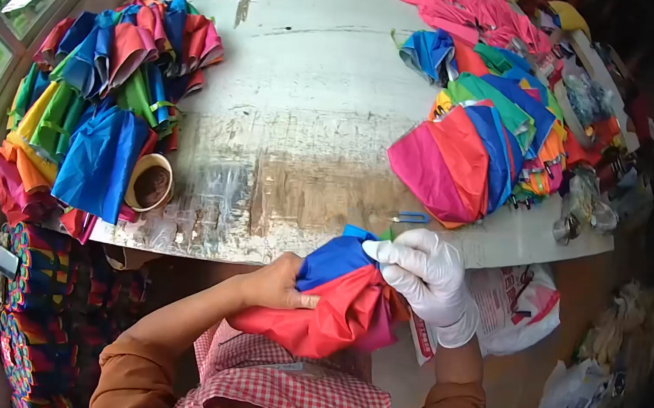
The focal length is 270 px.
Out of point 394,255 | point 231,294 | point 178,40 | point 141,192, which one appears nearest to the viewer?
point 394,255

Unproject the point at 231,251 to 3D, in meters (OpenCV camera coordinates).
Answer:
(-0.212, 0.108, 0.569)

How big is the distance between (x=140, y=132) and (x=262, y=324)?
54.1 cm

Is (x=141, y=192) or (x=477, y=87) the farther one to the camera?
(x=477, y=87)

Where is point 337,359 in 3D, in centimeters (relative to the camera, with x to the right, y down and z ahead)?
(2.7, 25.8, 38.9)

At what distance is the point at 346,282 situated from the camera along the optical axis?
24.5 cm

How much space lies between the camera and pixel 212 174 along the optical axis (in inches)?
24.07

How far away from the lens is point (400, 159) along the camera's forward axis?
2.174 ft

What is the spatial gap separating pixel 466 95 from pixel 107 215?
1022 millimetres

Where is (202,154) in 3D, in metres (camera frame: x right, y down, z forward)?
(-0.316, -0.128, 0.624)

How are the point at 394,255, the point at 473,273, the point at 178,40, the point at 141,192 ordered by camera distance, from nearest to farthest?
the point at 394,255 → the point at 141,192 → the point at 178,40 → the point at 473,273

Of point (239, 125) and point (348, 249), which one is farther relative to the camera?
point (239, 125)

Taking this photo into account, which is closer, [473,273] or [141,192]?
[141,192]

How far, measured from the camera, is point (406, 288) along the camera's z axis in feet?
0.75

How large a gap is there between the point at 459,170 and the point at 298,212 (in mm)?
438

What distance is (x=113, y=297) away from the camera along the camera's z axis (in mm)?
783

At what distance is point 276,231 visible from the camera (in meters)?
0.60

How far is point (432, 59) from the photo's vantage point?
29.65 inches

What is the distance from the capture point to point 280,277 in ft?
1.01

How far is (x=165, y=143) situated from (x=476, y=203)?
0.84 metres

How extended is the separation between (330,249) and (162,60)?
77.0 centimetres

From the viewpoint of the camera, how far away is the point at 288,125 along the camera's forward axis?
2.208 ft

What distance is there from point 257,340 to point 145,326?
18.7 cm
